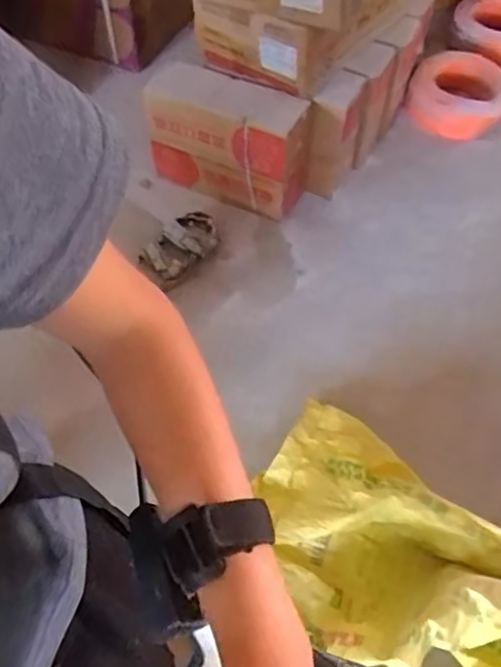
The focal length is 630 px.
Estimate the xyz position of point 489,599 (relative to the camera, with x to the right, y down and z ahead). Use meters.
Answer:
(0.392, 0.439, 1.093)

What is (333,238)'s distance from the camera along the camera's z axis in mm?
1871

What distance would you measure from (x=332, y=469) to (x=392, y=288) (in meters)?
0.64

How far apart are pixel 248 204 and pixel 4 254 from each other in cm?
152.2

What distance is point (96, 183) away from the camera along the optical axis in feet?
0.86

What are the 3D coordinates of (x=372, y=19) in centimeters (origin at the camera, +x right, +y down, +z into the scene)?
(28.2, -72.7, 144.4)

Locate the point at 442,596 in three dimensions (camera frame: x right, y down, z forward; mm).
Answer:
(321, 440, 1102)

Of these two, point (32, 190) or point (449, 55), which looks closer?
point (32, 190)

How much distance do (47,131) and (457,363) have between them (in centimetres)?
141.1

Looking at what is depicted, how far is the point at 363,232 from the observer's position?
1.90 m

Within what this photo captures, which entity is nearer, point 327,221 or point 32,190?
point 32,190

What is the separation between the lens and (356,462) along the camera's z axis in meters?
1.31

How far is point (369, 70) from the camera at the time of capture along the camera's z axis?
1.70 m

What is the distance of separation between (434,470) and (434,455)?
34mm

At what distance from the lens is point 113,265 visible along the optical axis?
32.6 cm

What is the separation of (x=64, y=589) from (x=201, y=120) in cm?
143.3

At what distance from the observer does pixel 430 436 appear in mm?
1452

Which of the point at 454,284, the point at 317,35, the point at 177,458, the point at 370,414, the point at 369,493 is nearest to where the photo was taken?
the point at 177,458

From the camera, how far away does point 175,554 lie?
324 mm

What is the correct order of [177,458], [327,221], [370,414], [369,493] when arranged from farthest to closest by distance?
1. [327,221]
2. [370,414]
3. [369,493]
4. [177,458]

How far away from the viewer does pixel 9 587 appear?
0.35m

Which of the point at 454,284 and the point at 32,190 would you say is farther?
the point at 454,284

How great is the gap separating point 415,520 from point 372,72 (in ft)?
3.88
